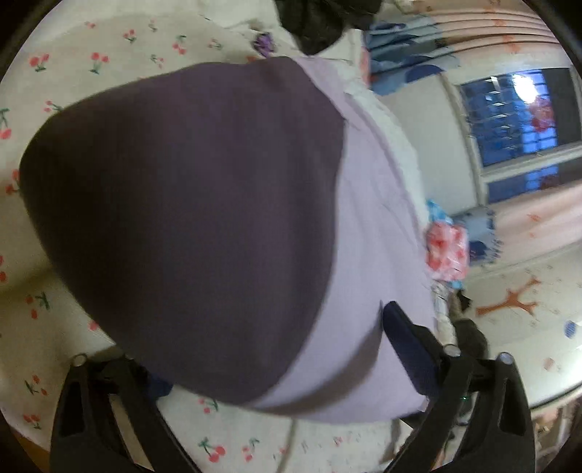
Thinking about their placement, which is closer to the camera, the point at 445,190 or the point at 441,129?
the point at 441,129

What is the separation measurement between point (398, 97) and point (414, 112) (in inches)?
4.10

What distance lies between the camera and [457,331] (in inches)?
24.19

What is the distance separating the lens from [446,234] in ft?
2.564

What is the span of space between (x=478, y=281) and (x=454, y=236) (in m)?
0.814

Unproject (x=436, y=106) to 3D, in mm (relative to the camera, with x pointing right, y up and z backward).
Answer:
(659, 625, -713)

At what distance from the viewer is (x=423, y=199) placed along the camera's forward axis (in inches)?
32.29

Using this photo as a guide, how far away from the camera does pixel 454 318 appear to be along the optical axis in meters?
0.763

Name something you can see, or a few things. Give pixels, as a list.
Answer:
- bed (109,47)
- purple garment (189,218)

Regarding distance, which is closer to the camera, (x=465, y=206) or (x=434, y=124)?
(x=434, y=124)

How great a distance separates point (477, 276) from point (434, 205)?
93.5cm

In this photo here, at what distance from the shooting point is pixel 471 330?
572mm

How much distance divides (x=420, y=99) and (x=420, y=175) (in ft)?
1.212

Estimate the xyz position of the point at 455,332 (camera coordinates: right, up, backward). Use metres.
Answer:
(0.602, -0.326, -0.612)

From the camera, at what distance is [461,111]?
2.215 feet

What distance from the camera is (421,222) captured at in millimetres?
766

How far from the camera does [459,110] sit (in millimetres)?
674
